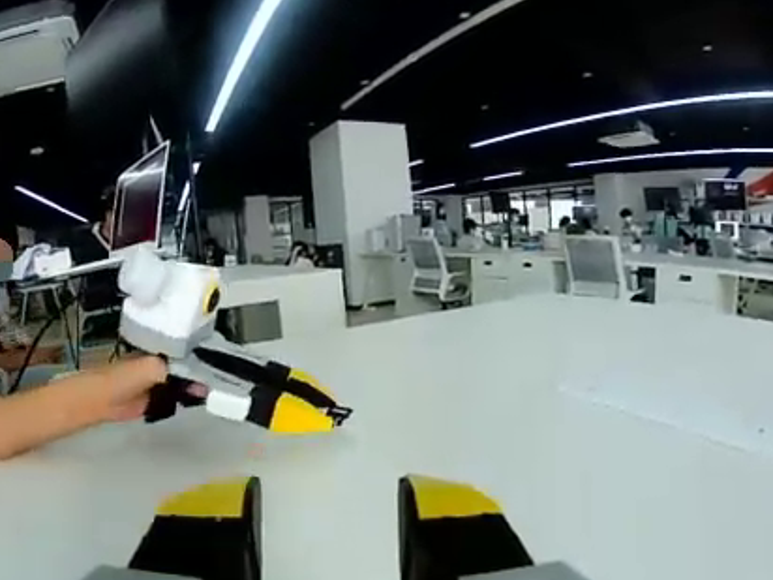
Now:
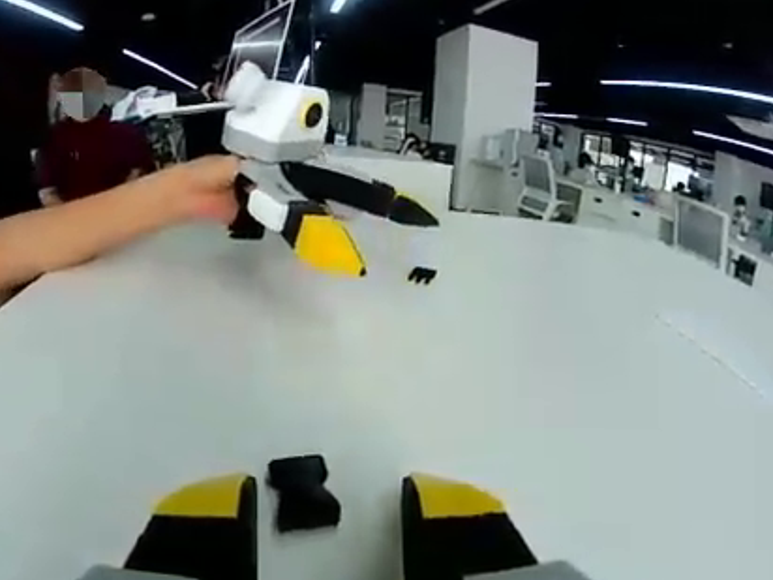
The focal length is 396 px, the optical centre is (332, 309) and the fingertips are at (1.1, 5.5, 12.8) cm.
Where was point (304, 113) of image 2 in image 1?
[207, 302]
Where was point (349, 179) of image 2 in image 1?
[248, 362]
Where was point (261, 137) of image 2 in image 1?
[171, 335]
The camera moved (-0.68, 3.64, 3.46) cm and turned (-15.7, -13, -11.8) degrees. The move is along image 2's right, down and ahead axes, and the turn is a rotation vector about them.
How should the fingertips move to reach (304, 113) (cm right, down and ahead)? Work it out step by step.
Same point in image 1: (207, 302)
Lens distortion: too large to triangulate
Depth by eye ≈ 28.6 cm
Right of the camera ≈ -2.2 cm
Down from the camera ≈ -15.6 cm
Offset = (right, down, depth) - fingertips = (-2.2, -15.6, 28.6) - (1.1, 5.5, 12.8) = (-3.3, -21.1, 15.8) cm
Between the fingers? no
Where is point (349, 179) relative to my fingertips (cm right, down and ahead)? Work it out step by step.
Same point in image 1: (248, 362)
Lens distortion: too large to triangulate
Depth by eye ≈ 32.6 cm
Right of the camera ≈ 1.5 cm
Down from the camera ≈ -11.2 cm
Offset = (right, down, depth) - fingertips = (1.5, -11.2, 32.6) - (1.1, 5.5, 12.8) = (0.4, -16.7, 19.8) cm
Between the fingers? no
